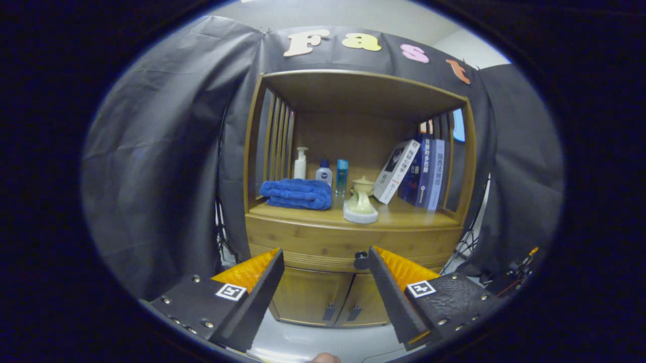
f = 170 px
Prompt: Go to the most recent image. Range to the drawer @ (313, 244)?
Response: 332 millimetres

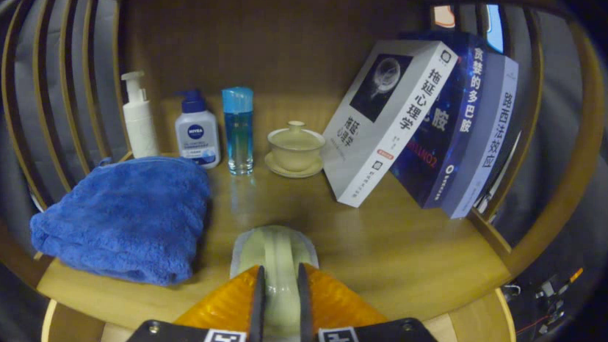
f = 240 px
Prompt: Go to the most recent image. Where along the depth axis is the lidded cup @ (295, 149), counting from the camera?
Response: 308 millimetres

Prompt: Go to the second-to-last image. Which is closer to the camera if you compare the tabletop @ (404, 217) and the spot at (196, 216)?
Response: the tabletop @ (404, 217)

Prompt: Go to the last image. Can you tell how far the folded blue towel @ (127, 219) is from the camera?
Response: 151 millimetres

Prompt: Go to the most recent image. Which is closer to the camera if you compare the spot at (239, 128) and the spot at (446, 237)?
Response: the spot at (446, 237)

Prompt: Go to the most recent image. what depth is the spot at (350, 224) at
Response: 264 millimetres

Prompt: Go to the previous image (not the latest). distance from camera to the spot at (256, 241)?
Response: 340 millimetres

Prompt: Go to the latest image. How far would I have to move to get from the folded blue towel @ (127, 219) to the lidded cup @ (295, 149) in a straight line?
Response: 217 millimetres

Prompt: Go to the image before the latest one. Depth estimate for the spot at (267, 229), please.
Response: 333 millimetres

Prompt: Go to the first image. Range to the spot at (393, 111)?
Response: 508 millimetres

